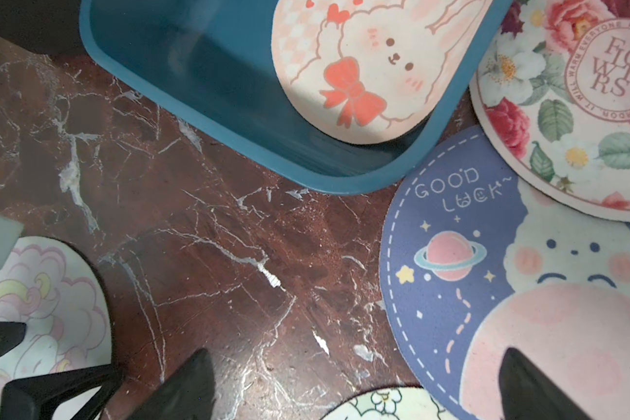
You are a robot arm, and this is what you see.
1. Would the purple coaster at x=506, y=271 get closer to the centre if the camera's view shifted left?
No
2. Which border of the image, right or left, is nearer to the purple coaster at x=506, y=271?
Right
